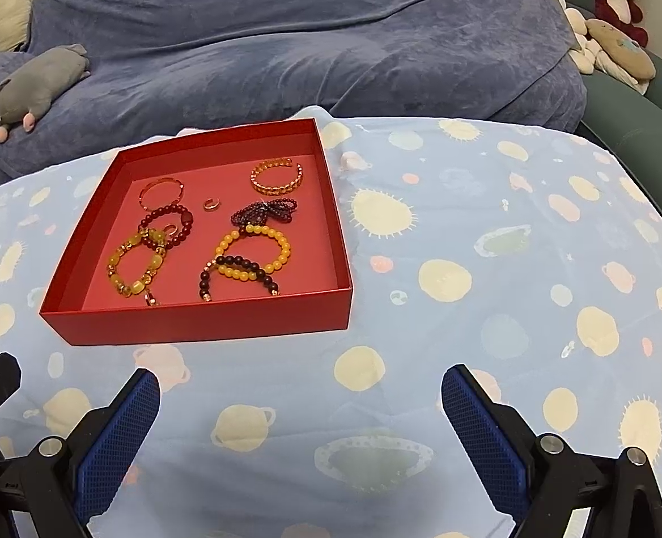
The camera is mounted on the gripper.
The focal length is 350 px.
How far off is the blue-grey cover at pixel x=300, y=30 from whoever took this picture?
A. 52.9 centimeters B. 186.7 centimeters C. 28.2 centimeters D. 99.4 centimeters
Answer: D. 99.4 centimeters
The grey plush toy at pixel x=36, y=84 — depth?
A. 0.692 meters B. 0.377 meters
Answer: A. 0.692 meters
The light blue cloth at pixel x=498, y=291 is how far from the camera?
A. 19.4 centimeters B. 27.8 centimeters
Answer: B. 27.8 centimeters
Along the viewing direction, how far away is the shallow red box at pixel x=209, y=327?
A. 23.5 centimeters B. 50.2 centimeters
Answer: A. 23.5 centimeters
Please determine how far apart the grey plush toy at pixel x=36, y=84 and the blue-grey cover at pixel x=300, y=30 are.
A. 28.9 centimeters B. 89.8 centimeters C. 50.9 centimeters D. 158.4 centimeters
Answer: B. 89.8 centimeters
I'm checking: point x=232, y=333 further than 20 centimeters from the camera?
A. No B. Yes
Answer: B. Yes
